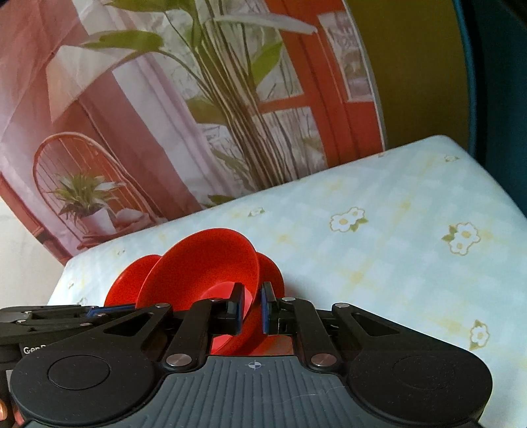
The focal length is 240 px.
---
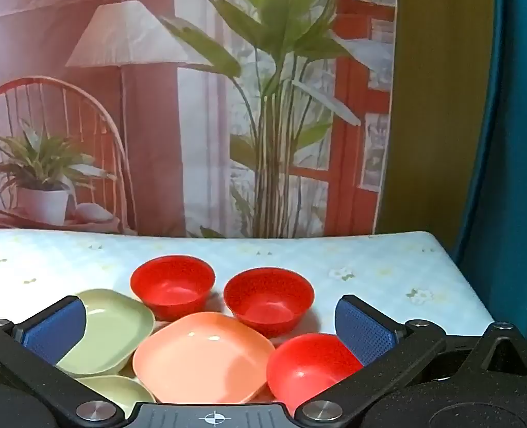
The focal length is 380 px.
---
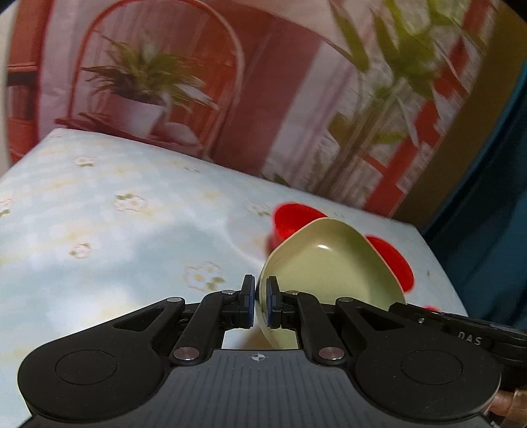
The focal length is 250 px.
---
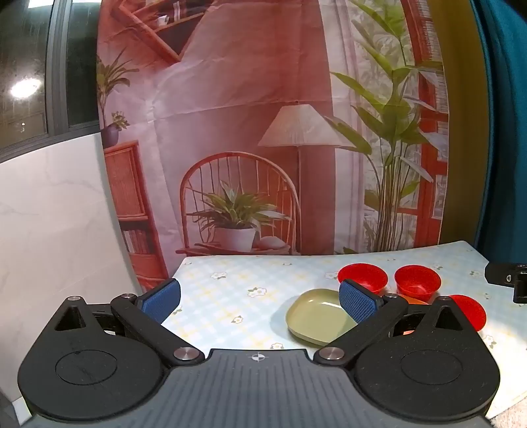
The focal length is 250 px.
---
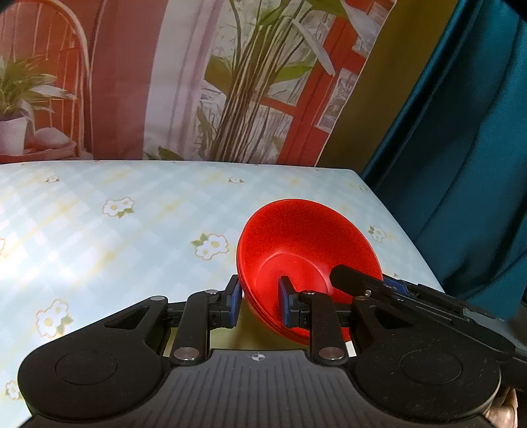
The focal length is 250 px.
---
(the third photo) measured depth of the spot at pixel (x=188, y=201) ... 33.8 centimeters.
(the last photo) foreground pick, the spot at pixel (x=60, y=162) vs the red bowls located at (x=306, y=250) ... The red bowls located at (x=306, y=250).
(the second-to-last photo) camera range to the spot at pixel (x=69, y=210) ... 80.0 centimeters.
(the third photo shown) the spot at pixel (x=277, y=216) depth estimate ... 30.1 centimeters.
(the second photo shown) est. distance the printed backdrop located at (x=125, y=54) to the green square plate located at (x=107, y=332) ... 47.9 centimeters.
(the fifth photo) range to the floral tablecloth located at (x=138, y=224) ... 26.4 centimeters.
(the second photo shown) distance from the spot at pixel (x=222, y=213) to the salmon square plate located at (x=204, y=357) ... 37.8 centimeters.
